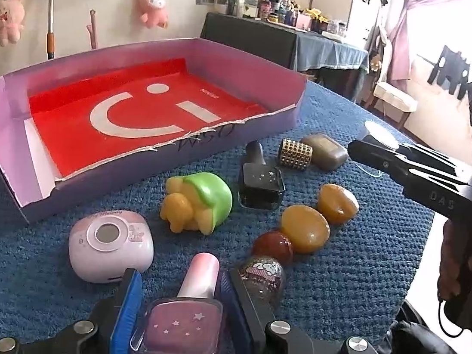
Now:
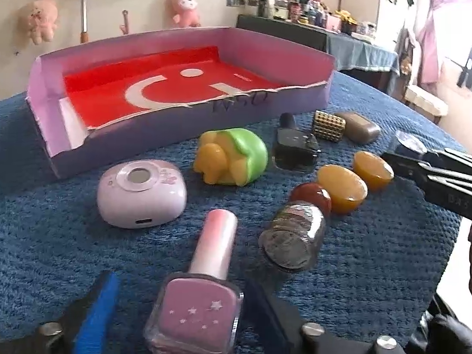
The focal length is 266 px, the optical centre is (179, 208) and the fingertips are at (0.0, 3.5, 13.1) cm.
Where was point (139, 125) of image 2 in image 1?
[106, 171]
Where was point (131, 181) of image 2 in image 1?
[101, 239]
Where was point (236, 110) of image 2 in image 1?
[203, 144]
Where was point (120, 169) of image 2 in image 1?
[89, 223]
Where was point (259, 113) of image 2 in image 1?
[225, 143]
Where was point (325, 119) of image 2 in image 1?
[292, 148]
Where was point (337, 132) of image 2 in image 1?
[304, 162]
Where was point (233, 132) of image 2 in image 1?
[198, 179]
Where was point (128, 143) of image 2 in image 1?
[95, 186]
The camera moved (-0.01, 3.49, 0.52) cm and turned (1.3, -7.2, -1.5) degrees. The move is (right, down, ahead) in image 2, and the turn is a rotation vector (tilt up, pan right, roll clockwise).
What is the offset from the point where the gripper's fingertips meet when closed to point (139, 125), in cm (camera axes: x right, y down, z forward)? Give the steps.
Match in image 1: (106, 171)
Lens distortion: small
With the camera's turn undone = (106, 171) rotated by (-1.3, 7.2, 1.5) degrees = (142, 177)
Disparity in y = 177 - 125 = 52 px
Pixels from centre = 177 - 208 = -31 px
Depth = (focal length * move down - pixels from centre * move ahead) / disparity = (266 * 3.49 - (-31) * 0.52) / 52 = (928.34 - (-16.12)) / 52 = 944.46 / 52 = 18.2 cm
Right of the camera ≈ -2.9 cm
Down from the camera ≈ -5.9 cm
From the fingertips = (right, down, depth) - fingertips = (-2.9, -5.9, 18.2) - (0.0, 3.5, 13.1) = (-2.9, -9.4, 5.1) cm
Would the fingertips close on that exact spot? no
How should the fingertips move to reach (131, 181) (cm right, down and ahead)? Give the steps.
Match in image 1: (101, 239)
Lens distortion: small
With the camera's turn undone = (101, 239) rotated by (-1.3, 7.2, 1.5) degrees = (135, 243)
Disparity in y = 243 - 181 = 62 px
Pixels from centre = 243 - 208 = 35 px
Depth = (focal length * move down - pixels from centre * move ahead) / disparity = (266 * 3.49 - 35 * 0.52) / 62 = (928.34 - 18.2) / 62 = 910.14 / 62 = 14.7 cm
Right of the camera = (x - centre x) * depth / focal length = (131 - 179) * 14.7 / 266 = -2.7 cm
Down from the camera = (y - centre y) * depth / focal length = (181 - 208) * 14.7 / 266 = -1.5 cm
From the fingertips = (right, down, depth) - fingertips = (-2.7, -1.5, 14.7) - (0.0, 3.5, 13.1) = (-2.7, -5.0, 1.6) cm
Would the fingertips close on that exact spot? no
